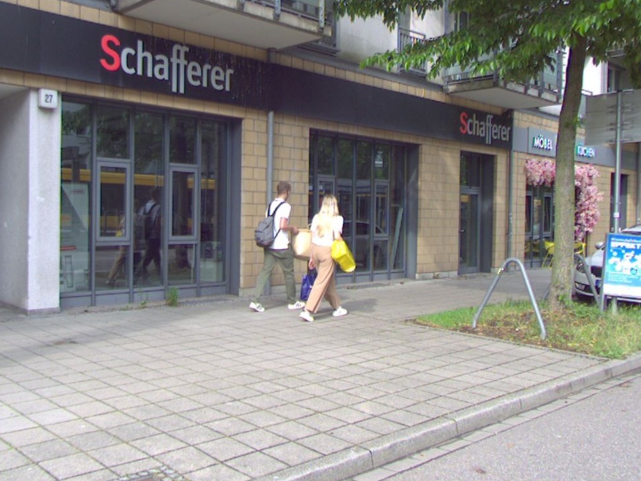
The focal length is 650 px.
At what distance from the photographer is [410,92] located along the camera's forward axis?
1415 cm

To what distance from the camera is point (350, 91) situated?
500 inches

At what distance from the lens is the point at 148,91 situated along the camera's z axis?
948 cm

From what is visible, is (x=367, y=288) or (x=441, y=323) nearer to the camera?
(x=441, y=323)

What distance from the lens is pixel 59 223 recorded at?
399 inches

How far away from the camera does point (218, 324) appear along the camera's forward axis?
27.1 ft

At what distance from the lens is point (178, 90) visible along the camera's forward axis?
970 cm

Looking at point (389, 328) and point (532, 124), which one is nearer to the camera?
point (389, 328)

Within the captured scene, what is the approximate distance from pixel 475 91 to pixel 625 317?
23.6 feet

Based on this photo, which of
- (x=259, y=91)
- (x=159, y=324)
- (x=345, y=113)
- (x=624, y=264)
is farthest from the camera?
(x=345, y=113)

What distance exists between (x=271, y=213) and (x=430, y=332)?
284 cm

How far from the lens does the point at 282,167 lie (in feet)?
38.3

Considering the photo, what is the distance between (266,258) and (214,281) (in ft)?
5.61

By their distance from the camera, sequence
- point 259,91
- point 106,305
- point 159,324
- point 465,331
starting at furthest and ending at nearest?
point 259,91 → point 106,305 → point 465,331 → point 159,324

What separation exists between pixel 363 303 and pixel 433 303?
1.24 m

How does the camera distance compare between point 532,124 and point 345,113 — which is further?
point 532,124

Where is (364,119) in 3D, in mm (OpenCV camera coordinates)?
(852, -2329, 13159)

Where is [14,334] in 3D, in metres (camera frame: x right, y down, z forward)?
(-3.54, 1.05, 7.15)

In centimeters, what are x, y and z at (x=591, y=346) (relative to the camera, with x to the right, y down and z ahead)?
(310, 118, 804)

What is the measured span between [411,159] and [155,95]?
7175mm

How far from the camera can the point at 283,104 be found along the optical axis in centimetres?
1148

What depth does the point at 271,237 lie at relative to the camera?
959 cm

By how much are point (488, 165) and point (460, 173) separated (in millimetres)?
1948
